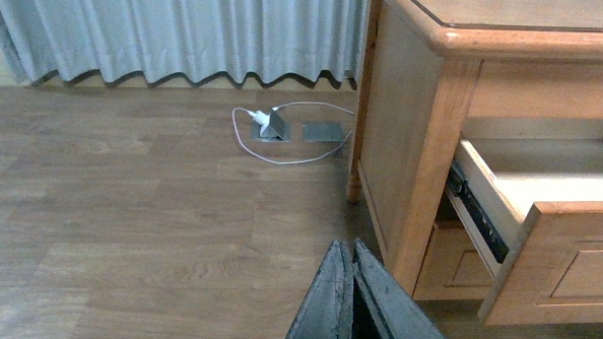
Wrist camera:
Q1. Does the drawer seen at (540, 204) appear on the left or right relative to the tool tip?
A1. The answer is right.

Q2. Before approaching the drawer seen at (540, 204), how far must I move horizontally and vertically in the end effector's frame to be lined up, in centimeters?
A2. Go 17.0 cm right and 9.9 cm down.

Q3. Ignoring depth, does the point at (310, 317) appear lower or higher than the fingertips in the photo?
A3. In the photo, the point at (310, 317) appears lower than the fingertips.

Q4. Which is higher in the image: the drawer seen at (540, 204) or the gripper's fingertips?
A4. In the image, the drawer seen at (540, 204) appears higher than the gripper's fingertips.

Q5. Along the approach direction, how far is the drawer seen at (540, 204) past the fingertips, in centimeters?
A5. 17.3 cm ahead.

